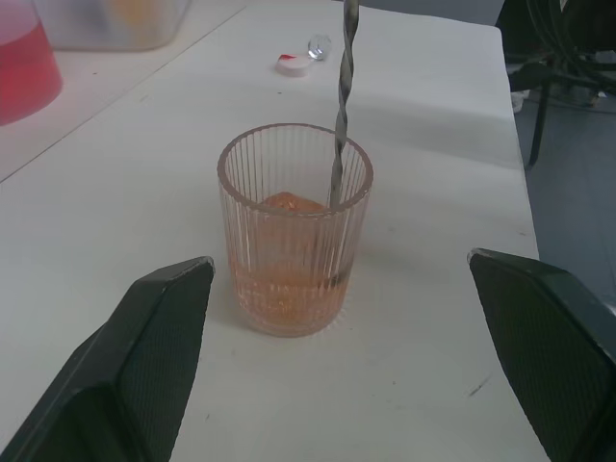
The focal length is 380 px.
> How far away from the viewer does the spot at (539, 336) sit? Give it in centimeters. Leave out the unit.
7
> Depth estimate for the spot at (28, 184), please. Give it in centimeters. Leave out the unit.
30
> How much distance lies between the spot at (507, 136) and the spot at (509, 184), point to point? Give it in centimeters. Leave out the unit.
8
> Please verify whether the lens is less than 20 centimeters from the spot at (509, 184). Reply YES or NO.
NO
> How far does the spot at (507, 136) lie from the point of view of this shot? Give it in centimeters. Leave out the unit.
37
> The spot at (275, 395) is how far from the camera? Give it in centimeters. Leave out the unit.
19
